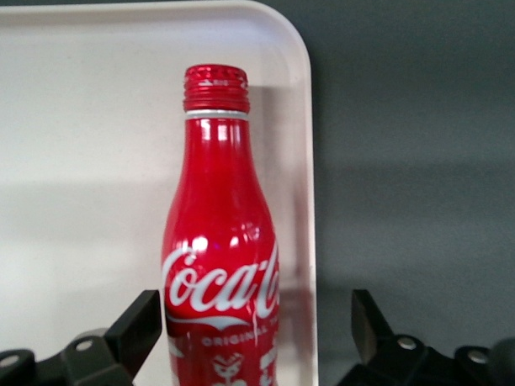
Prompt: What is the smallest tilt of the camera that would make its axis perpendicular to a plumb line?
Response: 84 deg

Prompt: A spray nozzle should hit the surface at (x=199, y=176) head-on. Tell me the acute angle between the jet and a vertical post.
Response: 22 deg

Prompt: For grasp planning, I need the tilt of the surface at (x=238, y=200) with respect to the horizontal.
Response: 33 deg

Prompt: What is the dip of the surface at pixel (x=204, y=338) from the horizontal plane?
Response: 6 deg

